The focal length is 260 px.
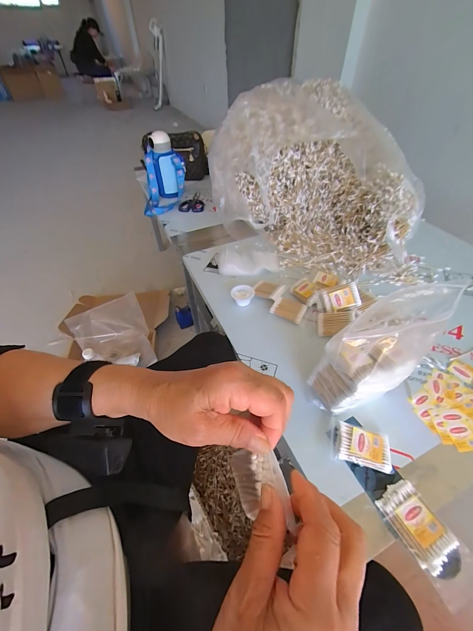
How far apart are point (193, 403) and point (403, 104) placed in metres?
1.62

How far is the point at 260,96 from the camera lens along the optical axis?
733 millimetres

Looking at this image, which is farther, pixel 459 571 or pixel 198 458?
pixel 198 458

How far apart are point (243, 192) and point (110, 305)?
0.68 meters

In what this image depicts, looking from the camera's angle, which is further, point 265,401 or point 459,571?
point 459,571

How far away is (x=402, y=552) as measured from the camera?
2.212 feet

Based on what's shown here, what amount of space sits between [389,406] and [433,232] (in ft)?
2.26

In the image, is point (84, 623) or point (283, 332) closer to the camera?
point (84, 623)

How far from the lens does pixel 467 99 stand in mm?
1056

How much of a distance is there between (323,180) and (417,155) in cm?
91.6

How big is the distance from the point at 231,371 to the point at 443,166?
1.73 metres

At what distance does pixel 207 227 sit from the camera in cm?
87.7

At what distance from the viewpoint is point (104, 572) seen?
8.44 inches

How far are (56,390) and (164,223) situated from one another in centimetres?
79.5

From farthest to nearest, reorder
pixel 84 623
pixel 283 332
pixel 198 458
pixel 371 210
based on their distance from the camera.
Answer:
pixel 198 458, pixel 371 210, pixel 283 332, pixel 84 623

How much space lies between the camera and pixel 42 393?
0.771 feet

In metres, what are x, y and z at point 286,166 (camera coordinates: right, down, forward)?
(0.144, -0.427, 0.749)

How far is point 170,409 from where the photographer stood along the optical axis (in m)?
0.20

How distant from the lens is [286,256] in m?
0.73

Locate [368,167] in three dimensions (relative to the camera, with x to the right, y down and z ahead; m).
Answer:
(0.403, -0.451, 0.798)

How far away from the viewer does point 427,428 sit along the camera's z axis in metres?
0.43

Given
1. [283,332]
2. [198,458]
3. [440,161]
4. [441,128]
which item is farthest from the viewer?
[440,161]

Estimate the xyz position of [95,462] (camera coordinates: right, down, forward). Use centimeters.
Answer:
(-12.5, 12.9, 23.1)
